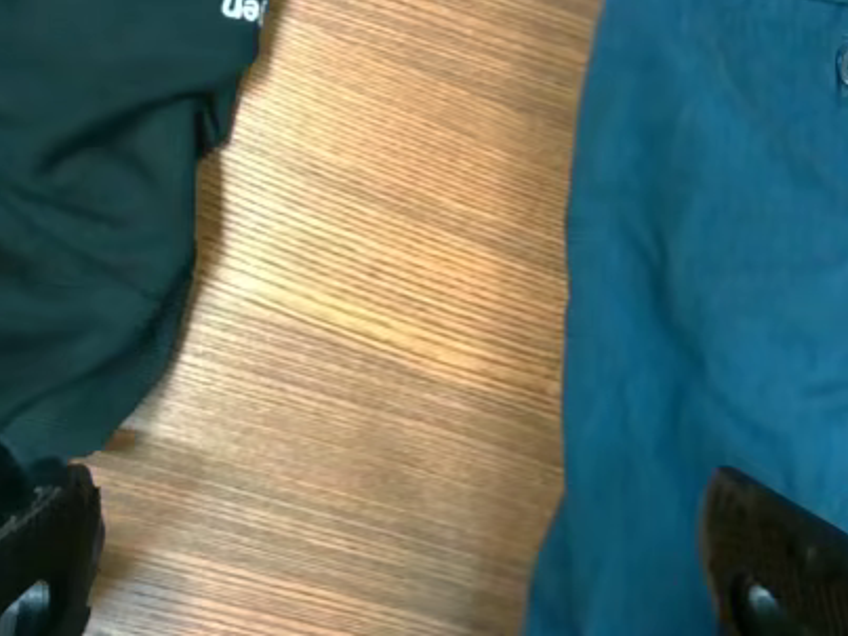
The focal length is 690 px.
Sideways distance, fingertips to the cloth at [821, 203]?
right: 15.4 cm
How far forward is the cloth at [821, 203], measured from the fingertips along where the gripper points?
16.2 cm
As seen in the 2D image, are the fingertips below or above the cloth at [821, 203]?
below
